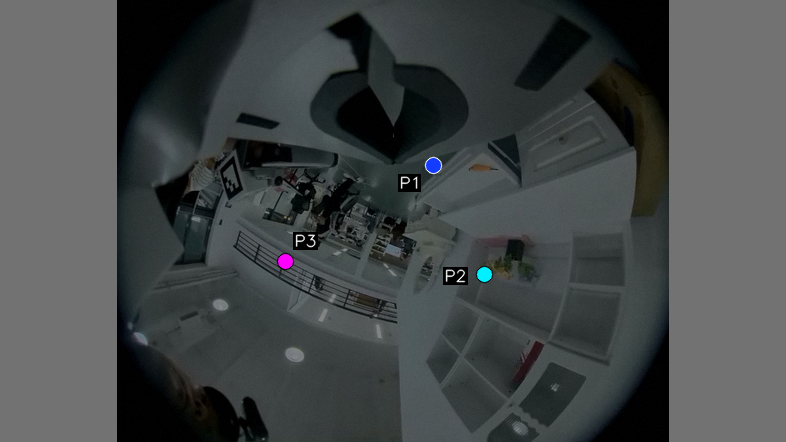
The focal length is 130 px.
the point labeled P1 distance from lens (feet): 4.9
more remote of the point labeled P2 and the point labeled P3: point labeled P3
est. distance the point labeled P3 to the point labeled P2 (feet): 18.2
